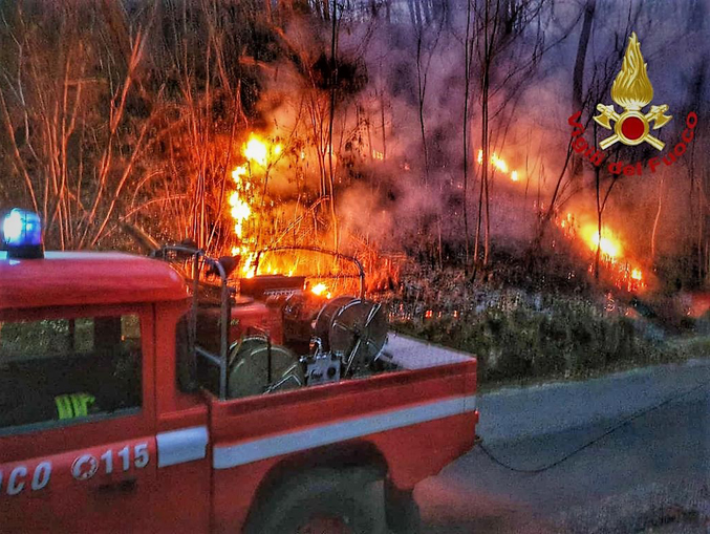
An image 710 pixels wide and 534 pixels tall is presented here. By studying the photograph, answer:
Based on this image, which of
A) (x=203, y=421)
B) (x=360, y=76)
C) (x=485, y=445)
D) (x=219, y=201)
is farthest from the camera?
(x=360, y=76)

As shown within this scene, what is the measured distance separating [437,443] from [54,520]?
6.14 ft

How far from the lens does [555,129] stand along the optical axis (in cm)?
1076

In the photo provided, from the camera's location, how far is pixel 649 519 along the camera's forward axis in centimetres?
414

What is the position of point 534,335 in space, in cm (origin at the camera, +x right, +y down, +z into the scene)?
(236, 90, 803)

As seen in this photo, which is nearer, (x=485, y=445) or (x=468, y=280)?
(x=485, y=445)

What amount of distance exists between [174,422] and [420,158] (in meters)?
8.13

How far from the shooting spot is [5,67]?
21.3ft

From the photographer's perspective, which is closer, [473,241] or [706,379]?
[706,379]

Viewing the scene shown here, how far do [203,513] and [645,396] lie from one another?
6134 millimetres

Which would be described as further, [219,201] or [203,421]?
[219,201]

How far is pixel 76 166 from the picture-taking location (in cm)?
732

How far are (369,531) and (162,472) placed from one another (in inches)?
44.2

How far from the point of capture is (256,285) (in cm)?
392

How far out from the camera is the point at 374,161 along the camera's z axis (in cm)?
949

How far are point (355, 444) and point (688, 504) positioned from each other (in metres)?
2.92

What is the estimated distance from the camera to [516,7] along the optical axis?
9602 mm

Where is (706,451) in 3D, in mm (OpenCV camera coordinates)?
(3171, 1666, 5512)

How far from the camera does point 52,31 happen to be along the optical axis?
6.56m

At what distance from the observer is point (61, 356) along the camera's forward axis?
2.90 meters

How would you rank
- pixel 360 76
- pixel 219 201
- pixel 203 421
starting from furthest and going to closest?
pixel 360 76, pixel 219 201, pixel 203 421

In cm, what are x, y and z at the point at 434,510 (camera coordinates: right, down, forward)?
(55, 167, 419)

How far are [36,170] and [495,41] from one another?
6885mm
